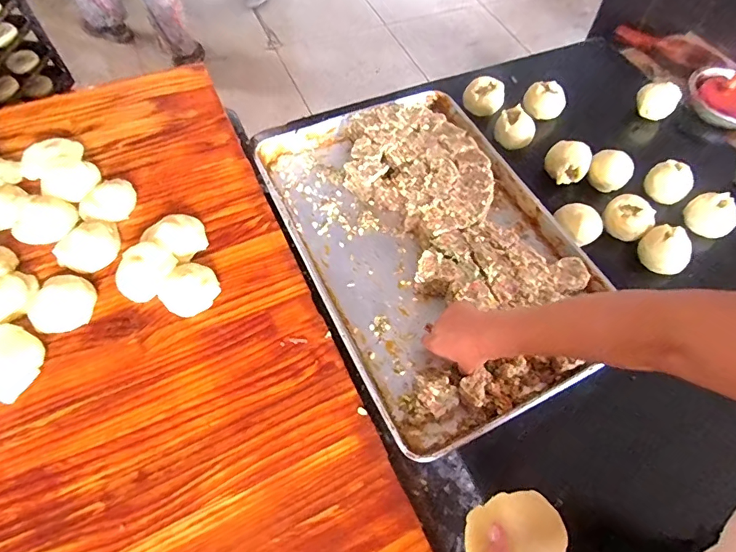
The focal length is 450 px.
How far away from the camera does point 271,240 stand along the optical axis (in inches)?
28.28

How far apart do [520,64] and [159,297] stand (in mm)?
907

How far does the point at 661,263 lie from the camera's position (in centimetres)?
73.3

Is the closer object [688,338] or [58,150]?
[688,338]

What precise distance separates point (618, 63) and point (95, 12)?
7.165 ft

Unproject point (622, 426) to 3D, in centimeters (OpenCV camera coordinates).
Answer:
(36.2, 21.4, 61.9)

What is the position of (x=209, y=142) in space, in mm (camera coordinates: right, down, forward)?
(-278, -235, 809)

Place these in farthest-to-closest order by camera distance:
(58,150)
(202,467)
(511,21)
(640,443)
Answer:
1. (511,21)
2. (58,150)
3. (640,443)
4. (202,467)

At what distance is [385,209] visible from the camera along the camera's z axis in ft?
2.62

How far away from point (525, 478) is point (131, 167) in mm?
812

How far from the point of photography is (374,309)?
0.69 m

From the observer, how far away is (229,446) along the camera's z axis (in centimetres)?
56.0

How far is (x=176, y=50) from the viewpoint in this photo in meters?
2.00

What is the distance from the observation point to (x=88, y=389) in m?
0.59

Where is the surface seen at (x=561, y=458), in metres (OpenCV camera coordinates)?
(0.289, 0.271, 0.653)

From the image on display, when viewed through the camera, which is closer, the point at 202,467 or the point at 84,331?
the point at 202,467

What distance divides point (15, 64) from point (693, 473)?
216.8 cm

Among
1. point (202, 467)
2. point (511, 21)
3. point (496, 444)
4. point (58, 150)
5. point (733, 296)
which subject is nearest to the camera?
point (733, 296)

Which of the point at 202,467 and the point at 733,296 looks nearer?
the point at 733,296

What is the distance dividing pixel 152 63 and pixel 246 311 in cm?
193.1

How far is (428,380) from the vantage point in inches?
23.28

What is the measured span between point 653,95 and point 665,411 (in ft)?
2.28

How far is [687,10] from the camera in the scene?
1.22 meters
